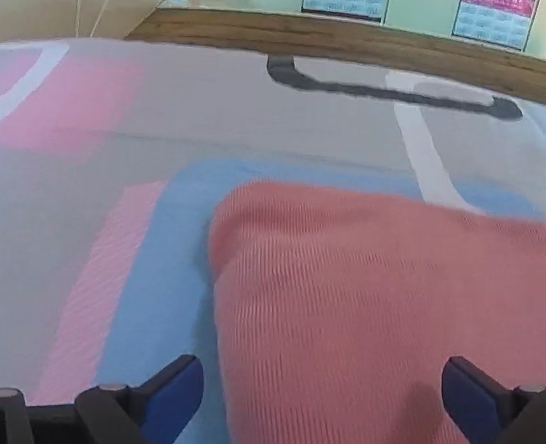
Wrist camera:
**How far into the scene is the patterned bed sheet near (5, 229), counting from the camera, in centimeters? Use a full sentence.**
Relative to the camera, the patterned bed sheet near (5, 229) sits at a depth of 25.5 centimeters.

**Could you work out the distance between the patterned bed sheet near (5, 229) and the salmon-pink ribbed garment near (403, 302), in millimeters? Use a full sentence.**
Going straight from the patterned bed sheet near (5, 229) to the salmon-pink ribbed garment near (403, 302) covers 218 millimeters.

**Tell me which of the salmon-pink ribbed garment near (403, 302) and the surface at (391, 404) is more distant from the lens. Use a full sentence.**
Of the salmon-pink ribbed garment near (403, 302) and the surface at (391, 404), the one sitting further away is the salmon-pink ribbed garment near (403, 302).

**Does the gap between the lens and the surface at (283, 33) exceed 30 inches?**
yes

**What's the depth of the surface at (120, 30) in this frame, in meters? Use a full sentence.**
The camera sees the surface at (120, 30) at a depth of 1.492 meters.

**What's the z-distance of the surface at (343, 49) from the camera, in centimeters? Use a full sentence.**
From the lens, the surface at (343, 49) is about 153.9 centimeters away.

